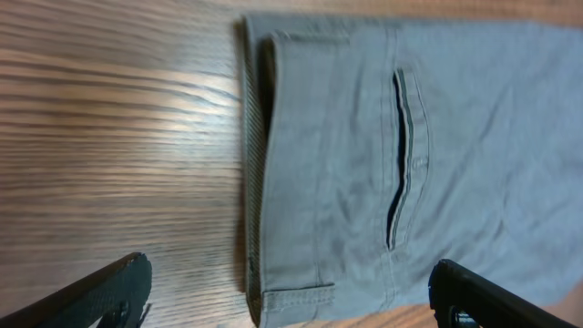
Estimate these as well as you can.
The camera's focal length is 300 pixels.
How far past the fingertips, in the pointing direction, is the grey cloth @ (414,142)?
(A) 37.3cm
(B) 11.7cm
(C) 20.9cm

B

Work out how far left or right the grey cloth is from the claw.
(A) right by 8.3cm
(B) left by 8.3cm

A

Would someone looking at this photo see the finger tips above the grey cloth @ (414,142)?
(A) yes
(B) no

B

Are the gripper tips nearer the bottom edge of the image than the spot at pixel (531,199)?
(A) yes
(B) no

A

